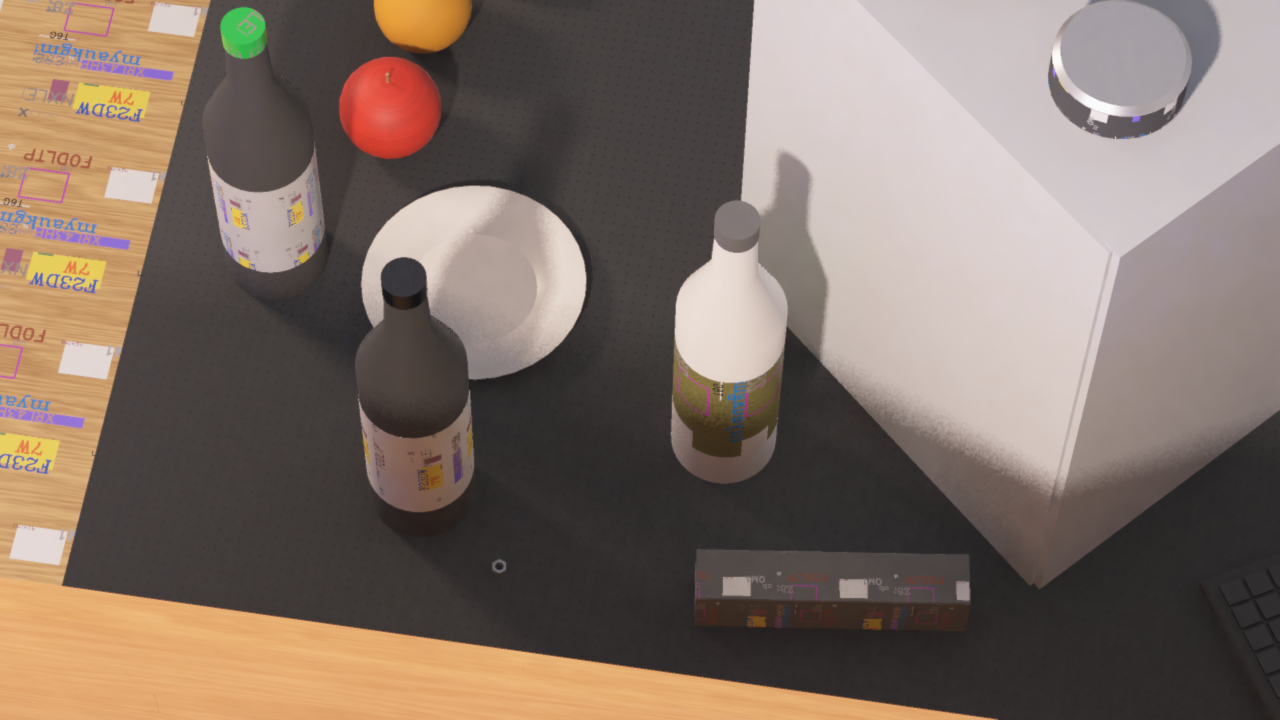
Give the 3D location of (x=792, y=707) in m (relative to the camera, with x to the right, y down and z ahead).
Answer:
(0.084, 0.190, 2.008)

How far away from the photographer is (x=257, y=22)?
8.097ft

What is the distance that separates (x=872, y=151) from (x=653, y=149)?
0.404 meters

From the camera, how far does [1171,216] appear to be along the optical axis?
2.216m

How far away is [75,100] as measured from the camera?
3593 millimetres

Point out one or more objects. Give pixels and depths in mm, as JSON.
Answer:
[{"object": "can", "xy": [1119, 69], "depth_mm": 2226}, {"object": "bottle", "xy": [263, 168], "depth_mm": 2553}]

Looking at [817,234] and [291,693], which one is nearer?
[291,693]

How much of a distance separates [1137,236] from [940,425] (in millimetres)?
392

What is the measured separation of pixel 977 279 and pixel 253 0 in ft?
2.396

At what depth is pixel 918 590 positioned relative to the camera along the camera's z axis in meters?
2.550

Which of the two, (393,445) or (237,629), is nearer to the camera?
(237,629)

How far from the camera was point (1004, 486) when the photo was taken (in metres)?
2.538

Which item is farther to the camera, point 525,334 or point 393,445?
point 525,334

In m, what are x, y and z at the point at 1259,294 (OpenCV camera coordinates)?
(0.412, -0.044, 2.438)

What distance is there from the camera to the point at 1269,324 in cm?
250.3

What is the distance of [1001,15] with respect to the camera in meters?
2.287

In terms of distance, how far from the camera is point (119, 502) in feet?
8.619

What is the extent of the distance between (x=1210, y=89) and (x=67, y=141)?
5.228ft
